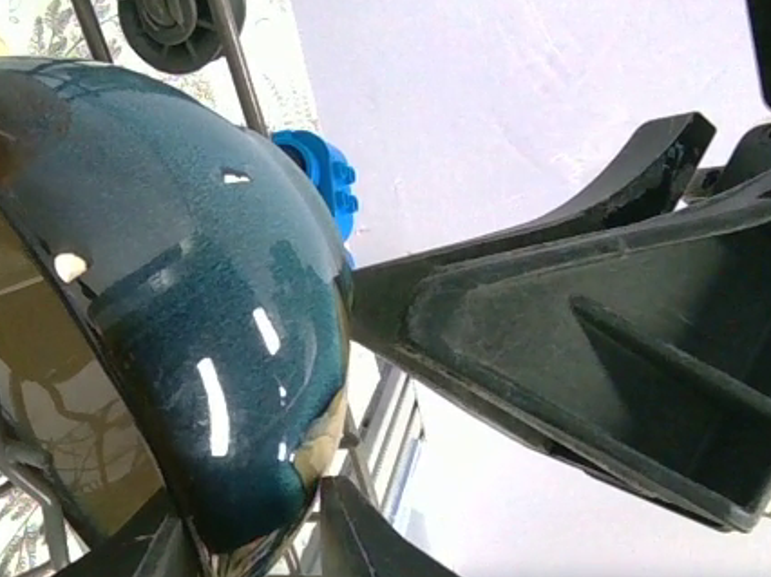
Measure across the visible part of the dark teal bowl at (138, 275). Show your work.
Physical span ≈ 8.9 cm
Edges: (10, 60), (296, 523)
Span in pixels = √((296 - 10)² + (523 - 60)²) = 544 px
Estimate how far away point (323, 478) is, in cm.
13.9
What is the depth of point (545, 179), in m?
0.56
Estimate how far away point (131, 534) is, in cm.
10.9
